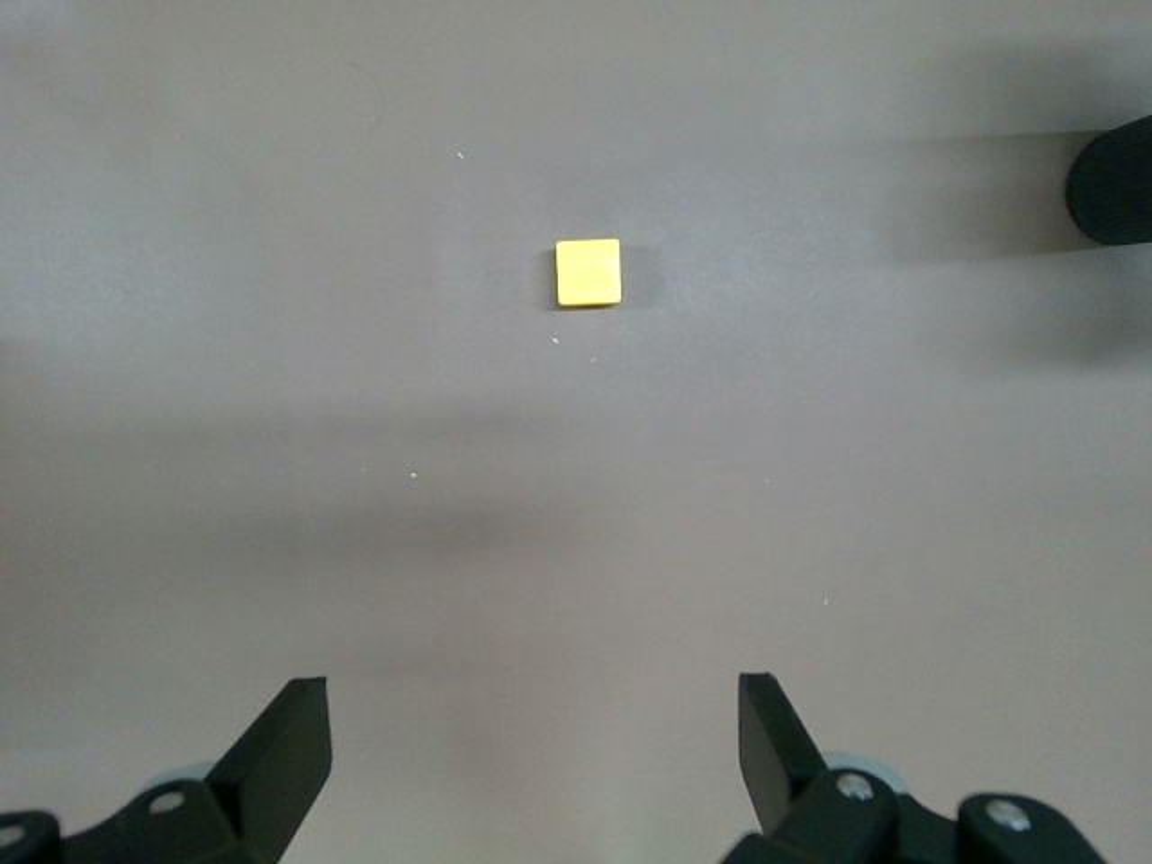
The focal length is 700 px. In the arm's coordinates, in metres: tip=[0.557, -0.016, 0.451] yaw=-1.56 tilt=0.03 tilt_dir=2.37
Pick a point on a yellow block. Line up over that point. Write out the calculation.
Yellow block: pixel (585, 261)
Spot straight below the gripper: (572, 432)
Error right in the image ~ 0.015 m
Error up in the image ~ 0.142 m
Image right, in the arm's axes = (cos(yaw), sin(yaw)) = (cos(-1.56), sin(-1.56)) = (0.011, -1.000)
Image up, in the arm's axes = (-sin(yaw), cos(yaw)) = (1.000, 0.011)
Move = error right * image right + error up * image up = 0.015 * (0.011, -1.000) + 0.142 * (1.000, 0.011) = (0.142, -0.013) m
New position = tip + move = (0.557, -0.016) + (0.142, -0.013) = (0.699, -0.029) m
Distance to move = sqrt(0.142**2 + (-0.013)**2) = 0.143 m
Lined up to begin with (within 0.02 m)? 0.143 >= 0.02, so no
